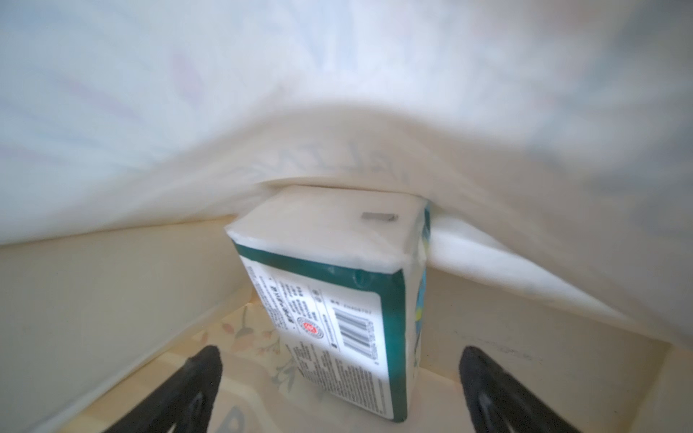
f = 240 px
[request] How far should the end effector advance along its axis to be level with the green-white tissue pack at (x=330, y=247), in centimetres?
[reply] 1.7 cm
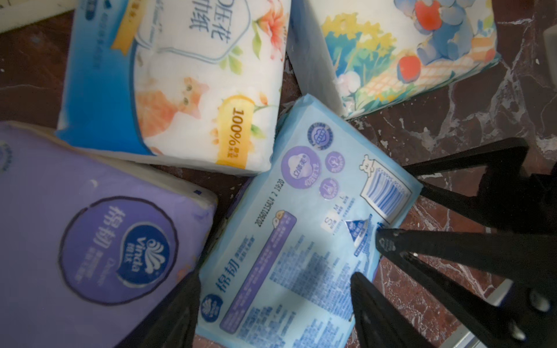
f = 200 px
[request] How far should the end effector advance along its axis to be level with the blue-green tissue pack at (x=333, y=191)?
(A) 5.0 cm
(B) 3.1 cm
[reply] B
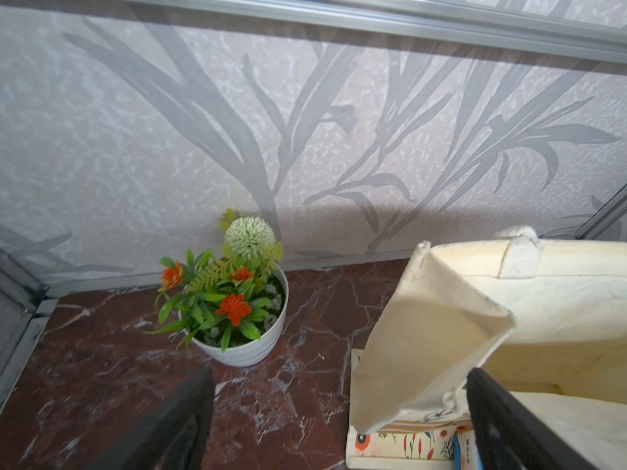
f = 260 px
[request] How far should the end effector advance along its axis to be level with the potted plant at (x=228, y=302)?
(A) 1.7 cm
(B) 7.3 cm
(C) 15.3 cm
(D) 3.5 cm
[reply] C
